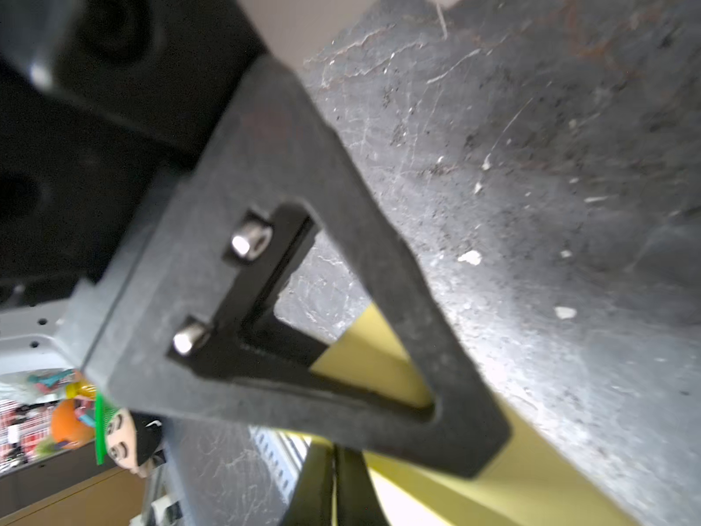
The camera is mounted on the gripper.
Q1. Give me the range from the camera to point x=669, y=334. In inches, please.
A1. 5.2 inches.

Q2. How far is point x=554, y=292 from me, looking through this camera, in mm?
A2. 158 millimetres.

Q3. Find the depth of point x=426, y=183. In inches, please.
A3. 7.9 inches.

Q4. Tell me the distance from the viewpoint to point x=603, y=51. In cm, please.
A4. 14.0 centimetres.

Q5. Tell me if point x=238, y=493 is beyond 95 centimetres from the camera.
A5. No.

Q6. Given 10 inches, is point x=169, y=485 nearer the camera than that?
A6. No.

